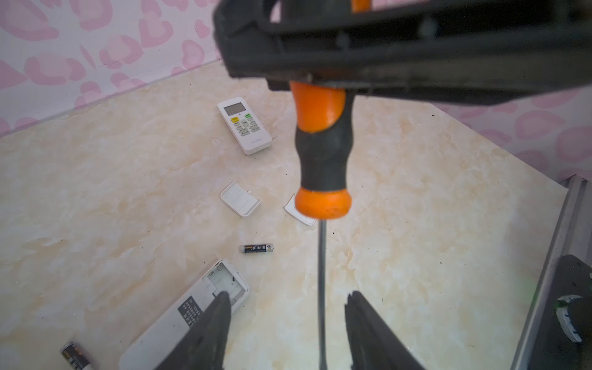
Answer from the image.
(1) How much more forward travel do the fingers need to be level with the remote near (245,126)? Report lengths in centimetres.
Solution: Approximately 32.2 cm.
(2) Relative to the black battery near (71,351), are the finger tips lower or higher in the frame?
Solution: In the frame, the finger tips appear higher than the black battery near (71,351).
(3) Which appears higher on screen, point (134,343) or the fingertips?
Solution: In the image, the fingertips appear higher than point (134,343).
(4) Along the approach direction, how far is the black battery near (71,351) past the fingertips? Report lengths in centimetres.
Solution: Approximately 5.8 cm.
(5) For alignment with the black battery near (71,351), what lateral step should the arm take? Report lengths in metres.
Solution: Close to 0.218 m to the left.
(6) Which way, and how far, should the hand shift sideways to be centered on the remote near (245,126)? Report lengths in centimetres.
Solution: Probably 7.3 cm to the left.
